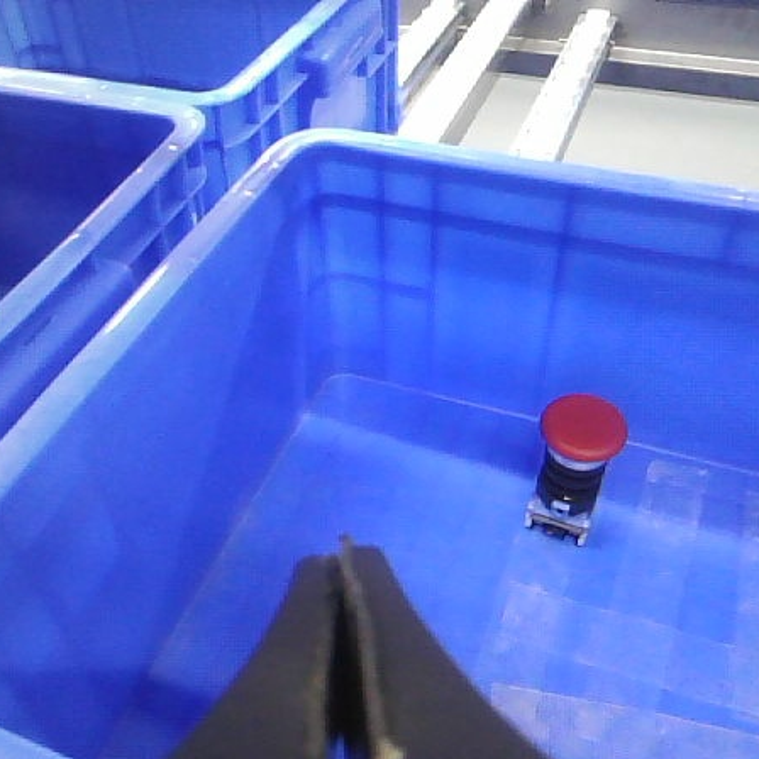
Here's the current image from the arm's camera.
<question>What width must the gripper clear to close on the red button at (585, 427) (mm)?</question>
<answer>It's about 38 millimetres across.</answer>
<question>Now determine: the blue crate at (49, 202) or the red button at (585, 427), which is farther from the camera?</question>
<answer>The blue crate is deeper.</answer>
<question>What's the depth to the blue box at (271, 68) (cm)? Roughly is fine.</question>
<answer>Roughly 49 centimetres.</answer>
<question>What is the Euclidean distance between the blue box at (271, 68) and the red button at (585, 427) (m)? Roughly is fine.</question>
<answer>0.27 metres or so.</answer>
